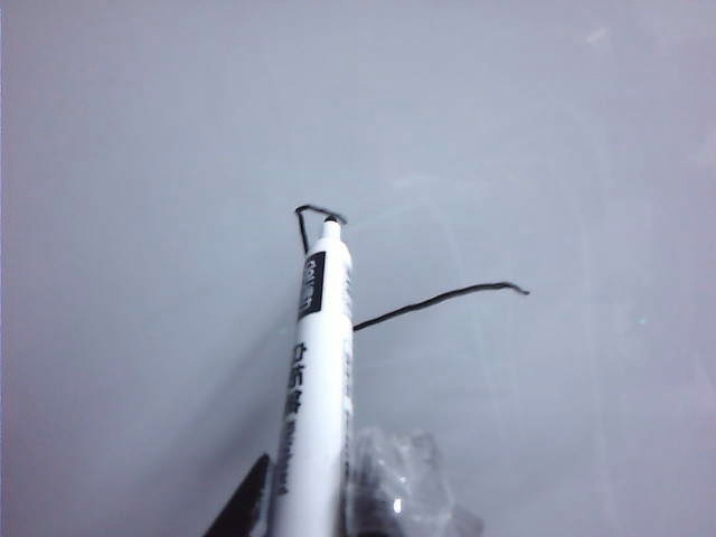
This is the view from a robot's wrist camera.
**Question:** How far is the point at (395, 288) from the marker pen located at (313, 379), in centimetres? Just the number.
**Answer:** 9.7

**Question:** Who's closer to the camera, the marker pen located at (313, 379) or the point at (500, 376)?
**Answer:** marker pen located at (313, 379)

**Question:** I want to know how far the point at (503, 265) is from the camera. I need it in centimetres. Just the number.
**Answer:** 19.6

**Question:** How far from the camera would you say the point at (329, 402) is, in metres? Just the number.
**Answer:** 0.114

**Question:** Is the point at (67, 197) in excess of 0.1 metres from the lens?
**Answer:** Yep.

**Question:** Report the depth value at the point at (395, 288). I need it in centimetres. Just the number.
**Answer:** 21.1

